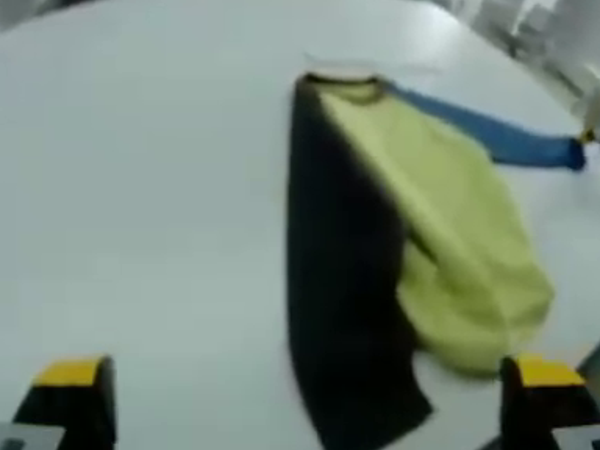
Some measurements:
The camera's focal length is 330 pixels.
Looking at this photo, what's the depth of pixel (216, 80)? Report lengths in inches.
Depth: 17.6in.

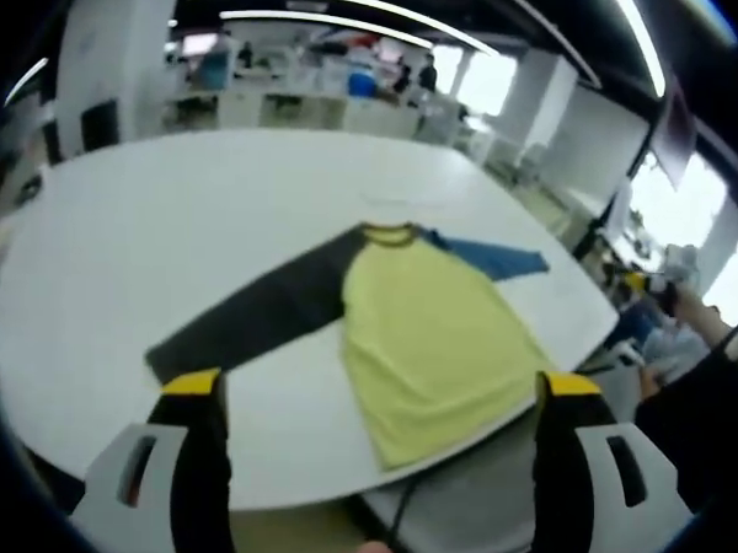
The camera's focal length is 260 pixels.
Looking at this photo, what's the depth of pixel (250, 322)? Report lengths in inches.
Depth: 13.4in.

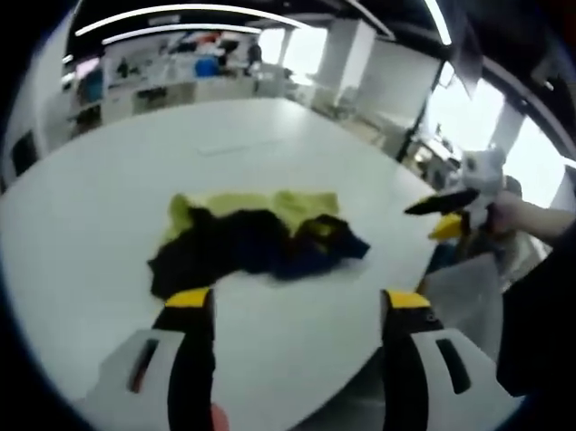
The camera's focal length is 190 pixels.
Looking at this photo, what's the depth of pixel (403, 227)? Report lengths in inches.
Depth: 16.7in.

